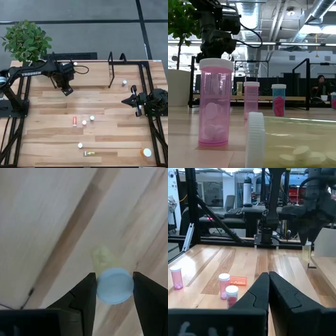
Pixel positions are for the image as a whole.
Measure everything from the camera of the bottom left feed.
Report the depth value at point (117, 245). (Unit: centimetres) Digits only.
22.0
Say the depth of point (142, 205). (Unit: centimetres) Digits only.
21.0
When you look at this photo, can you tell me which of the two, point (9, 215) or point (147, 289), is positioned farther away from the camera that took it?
point (9, 215)
